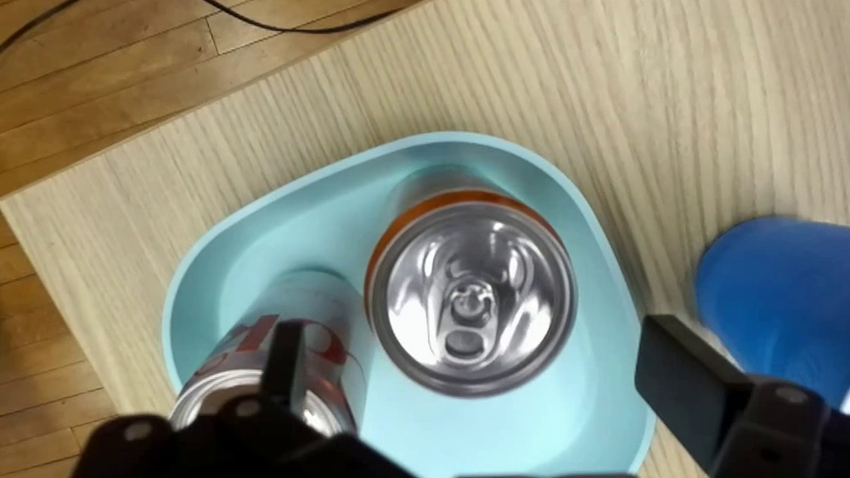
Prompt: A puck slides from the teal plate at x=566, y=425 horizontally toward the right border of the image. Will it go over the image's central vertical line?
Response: no

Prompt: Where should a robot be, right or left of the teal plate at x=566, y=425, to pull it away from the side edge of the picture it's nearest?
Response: left

